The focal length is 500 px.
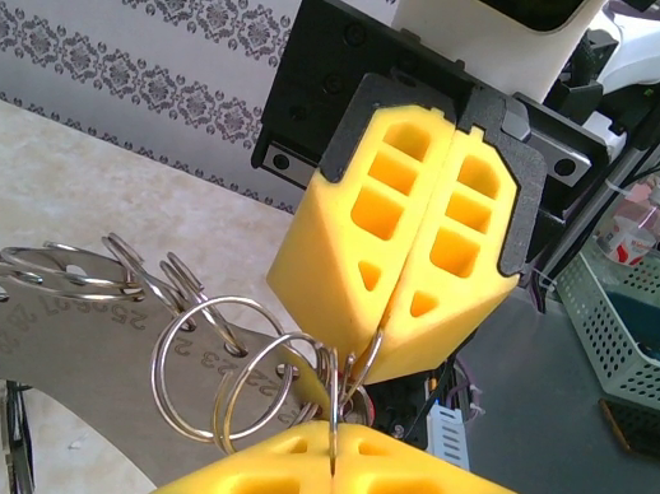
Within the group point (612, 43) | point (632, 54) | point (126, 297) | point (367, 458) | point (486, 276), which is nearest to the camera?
point (367, 458)

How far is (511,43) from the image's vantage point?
0.137 meters

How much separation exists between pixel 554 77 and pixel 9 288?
19.3cm

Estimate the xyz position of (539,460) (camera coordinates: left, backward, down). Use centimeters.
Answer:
(-22.8, -53.4, 23.2)

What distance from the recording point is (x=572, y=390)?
655mm

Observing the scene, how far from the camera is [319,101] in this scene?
0.153 metres

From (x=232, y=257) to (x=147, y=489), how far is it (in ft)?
0.999

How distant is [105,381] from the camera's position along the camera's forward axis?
186 millimetres

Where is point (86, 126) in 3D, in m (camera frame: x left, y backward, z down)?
(0.386, -0.795, -0.190)

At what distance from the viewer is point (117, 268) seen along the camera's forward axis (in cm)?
17.0

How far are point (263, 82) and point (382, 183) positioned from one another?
26.14 inches

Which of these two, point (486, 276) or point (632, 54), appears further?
point (632, 54)

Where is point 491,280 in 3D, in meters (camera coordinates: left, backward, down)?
(-0.035, -0.107, 0.007)

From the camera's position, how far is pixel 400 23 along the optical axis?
0.147 metres

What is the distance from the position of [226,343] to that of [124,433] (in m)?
0.069

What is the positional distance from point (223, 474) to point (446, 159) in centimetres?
8.3

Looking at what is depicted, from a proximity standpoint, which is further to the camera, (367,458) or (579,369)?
(579,369)

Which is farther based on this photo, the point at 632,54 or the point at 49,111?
the point at 49,111

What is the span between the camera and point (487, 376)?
24.20 inches

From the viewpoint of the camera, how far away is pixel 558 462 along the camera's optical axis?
0.542 m

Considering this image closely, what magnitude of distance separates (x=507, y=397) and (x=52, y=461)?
483 millimetres

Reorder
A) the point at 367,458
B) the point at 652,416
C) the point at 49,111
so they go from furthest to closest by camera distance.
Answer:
the point at 49,111 → the point at 652,416 → the point at 367,458

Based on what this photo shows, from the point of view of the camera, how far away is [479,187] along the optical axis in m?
0.125
